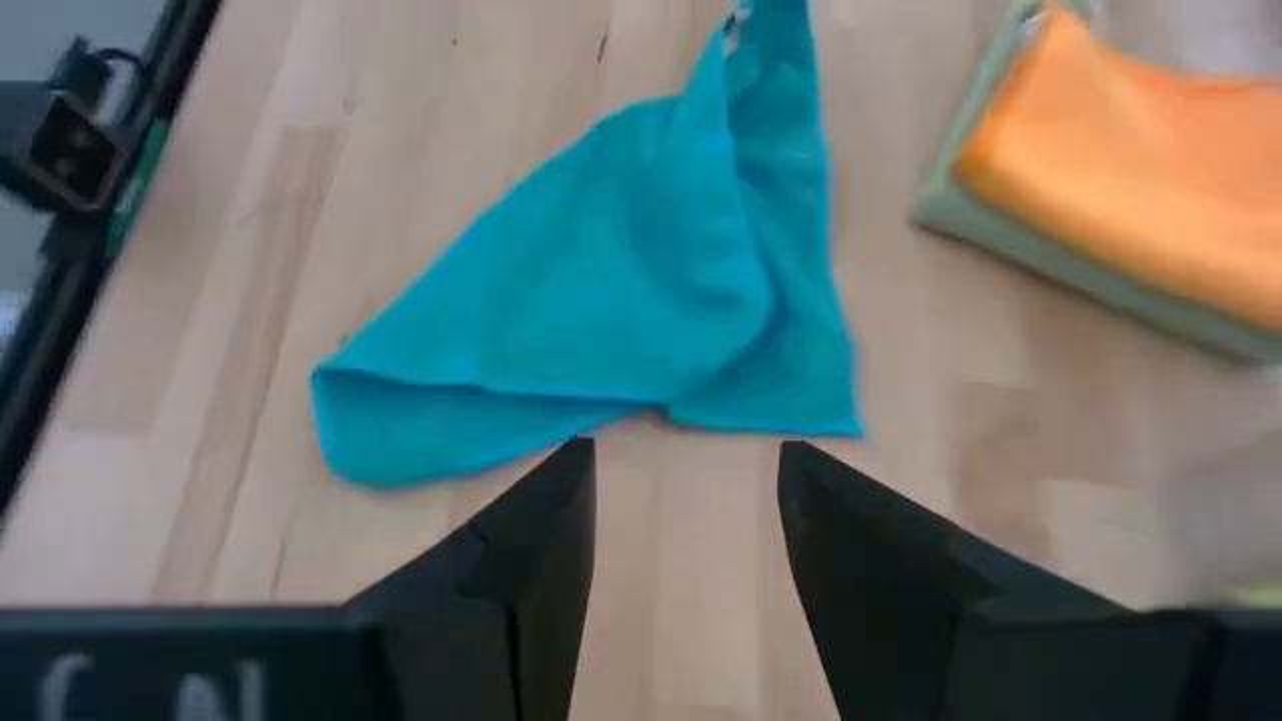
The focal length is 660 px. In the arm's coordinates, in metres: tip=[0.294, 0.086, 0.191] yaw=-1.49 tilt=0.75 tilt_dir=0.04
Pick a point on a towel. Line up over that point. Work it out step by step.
Towel: at (623, 301)
Going straight down, the gripper lands at: (651, 570)
Error right in the image ≈ -0.014 m
Error up in the image ≈ 0.126 m
Image right, in the arm's axes = (cos(yaw), sin(yaw)) = (cos(-1.49), sin(-1.49)) = (0.081, -0.997)
Image up, in the arm's axes = (-sin(yaw), cos(yaw)) = (0.997, 0.081)
Move = error right × image right + error up × image up = -0.014 × (0.081, -0.997) + 0.126 × (0.997, 0.081) = (0.124, 0.024) m
New position = tip + move = (0.294, 0.086) + (0.124, 0.024) = (0.418, 0.110) m
Distance to move = √(0.124² + 0.024²) = 0.126 m
Already lined up (within 0.02 m)? 0.126 ≥ 0.02, so no
